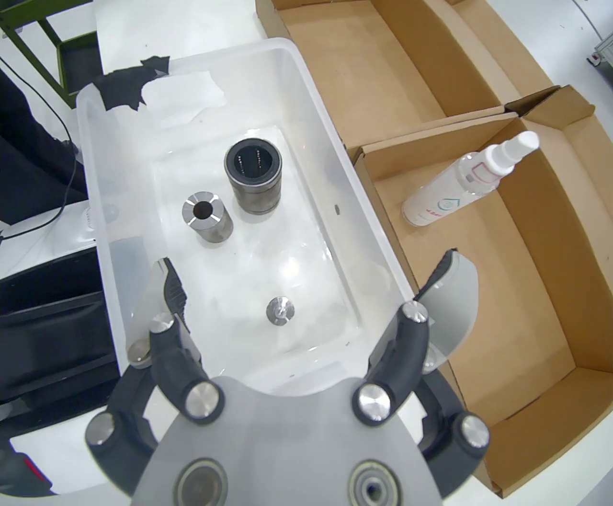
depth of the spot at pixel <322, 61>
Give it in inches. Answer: 12.7 in
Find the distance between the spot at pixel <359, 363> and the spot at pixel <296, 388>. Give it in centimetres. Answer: 7.0 cm
